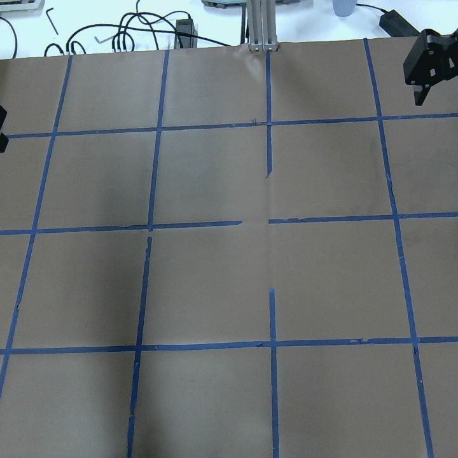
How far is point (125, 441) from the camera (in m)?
0.734
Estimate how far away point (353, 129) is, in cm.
96.0
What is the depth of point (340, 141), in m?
0.951
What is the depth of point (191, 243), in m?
0.872
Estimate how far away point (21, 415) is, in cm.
76.0
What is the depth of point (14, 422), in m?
0.757
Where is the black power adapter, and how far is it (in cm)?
(392, 22), 116.3 cm
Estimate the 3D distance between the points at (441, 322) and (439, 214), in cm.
21.4
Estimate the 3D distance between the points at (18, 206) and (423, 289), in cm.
83.0
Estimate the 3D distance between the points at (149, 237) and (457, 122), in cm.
69.2
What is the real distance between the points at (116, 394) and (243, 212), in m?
0.405
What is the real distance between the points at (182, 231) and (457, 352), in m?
0.550
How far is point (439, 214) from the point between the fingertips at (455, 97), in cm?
35.8
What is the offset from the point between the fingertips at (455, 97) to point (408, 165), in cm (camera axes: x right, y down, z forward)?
6.3, 3.2, 36.3
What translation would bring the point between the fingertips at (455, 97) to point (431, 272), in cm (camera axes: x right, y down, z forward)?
7.5, 24.5, 27.2
